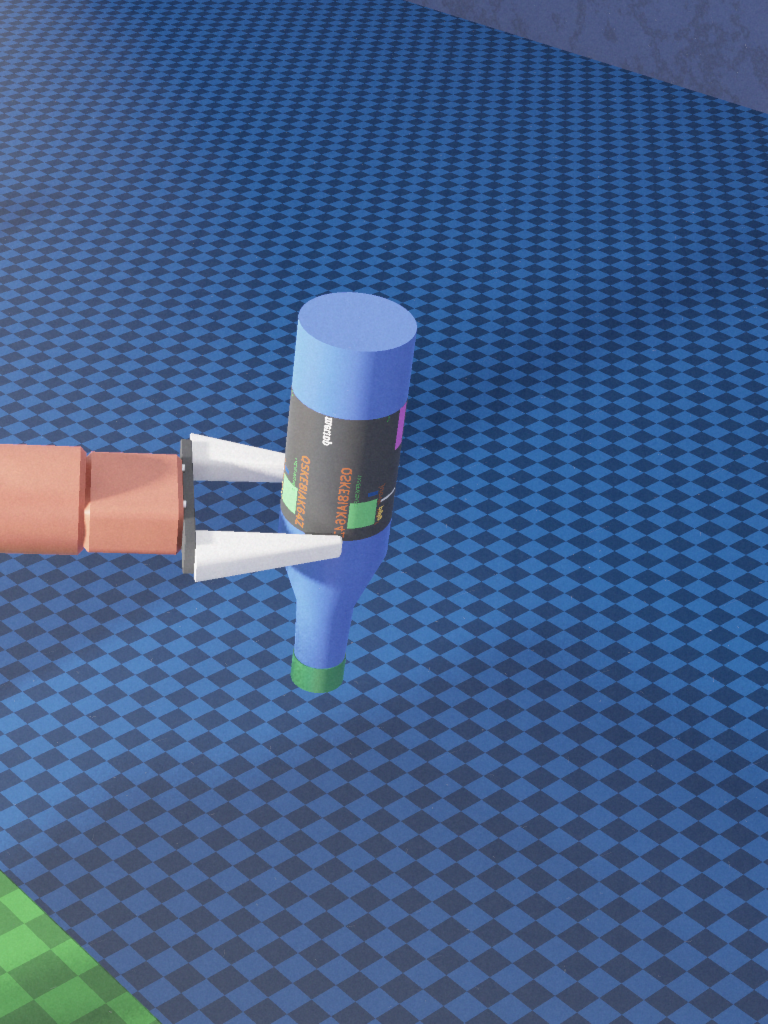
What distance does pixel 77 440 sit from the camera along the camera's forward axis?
10.473ft

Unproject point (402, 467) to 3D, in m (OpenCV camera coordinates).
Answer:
(0.028, -0.067, 3.098)

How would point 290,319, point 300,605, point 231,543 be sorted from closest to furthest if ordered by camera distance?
point 231,543 < point 300,605 < point 290,319

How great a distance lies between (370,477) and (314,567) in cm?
6.3

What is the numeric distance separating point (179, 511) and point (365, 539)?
0.325ft

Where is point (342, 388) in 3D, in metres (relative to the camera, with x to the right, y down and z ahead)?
(-0.021, -0.062, 1.024)

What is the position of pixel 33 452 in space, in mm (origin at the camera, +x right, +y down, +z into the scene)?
(-181, -31, 1063)

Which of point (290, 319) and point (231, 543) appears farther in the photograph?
point (290, 319)

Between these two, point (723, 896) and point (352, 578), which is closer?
point (352, 578)

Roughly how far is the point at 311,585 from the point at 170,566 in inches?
70.25

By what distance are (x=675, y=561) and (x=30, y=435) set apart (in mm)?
1038

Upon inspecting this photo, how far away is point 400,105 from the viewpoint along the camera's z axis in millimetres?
4513

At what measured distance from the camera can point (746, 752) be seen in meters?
2.472

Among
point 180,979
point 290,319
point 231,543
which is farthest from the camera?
point 290,319

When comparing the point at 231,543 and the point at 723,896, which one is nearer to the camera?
the point at 231,543

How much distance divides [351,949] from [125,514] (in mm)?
1228

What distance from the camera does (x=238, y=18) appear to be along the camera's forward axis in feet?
16.716

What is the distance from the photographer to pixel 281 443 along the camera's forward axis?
317.1 cm

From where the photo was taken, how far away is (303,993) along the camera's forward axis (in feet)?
6.992

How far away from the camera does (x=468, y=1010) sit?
2.105 metres

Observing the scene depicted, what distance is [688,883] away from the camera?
2268 mm

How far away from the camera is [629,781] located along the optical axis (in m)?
2.427

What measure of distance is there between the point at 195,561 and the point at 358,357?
0.136 metres
